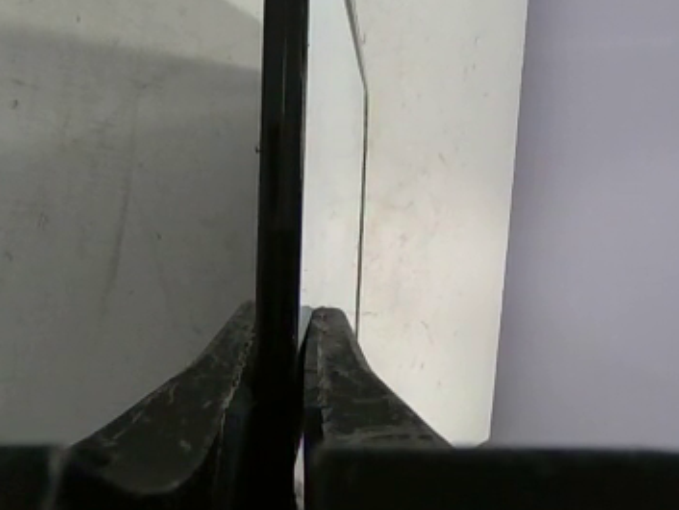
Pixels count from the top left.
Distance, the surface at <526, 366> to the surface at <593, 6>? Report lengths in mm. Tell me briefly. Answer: Approximately 423 mm.
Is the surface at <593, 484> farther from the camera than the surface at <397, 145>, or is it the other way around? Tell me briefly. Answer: I'd go with the surface at <397, 145>.
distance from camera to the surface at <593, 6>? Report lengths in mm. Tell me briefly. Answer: Somewhere near 866 mm.
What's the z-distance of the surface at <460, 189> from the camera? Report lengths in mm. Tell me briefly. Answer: 706 mm or so.
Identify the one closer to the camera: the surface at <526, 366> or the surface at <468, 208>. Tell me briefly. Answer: The surface at <468, 208> is nearer the lens.
